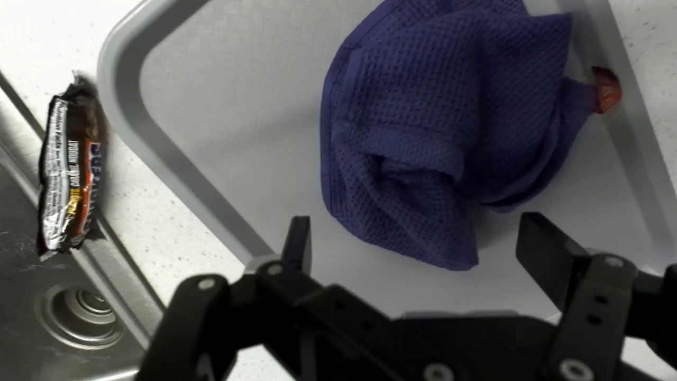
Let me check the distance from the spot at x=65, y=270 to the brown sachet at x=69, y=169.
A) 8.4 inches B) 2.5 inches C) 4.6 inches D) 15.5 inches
C) 4.6 inches
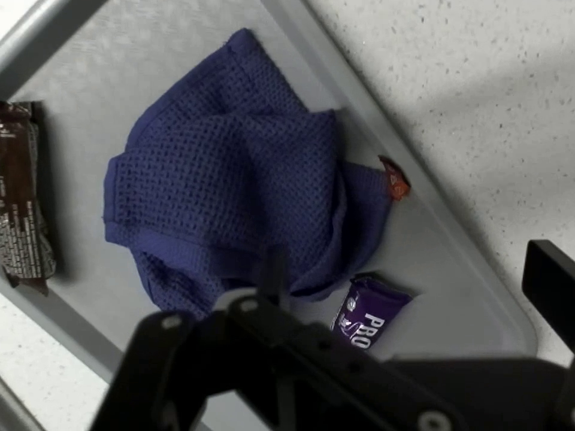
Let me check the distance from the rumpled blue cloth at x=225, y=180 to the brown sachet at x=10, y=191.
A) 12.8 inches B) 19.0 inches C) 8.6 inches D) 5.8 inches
D) 5.8 inches
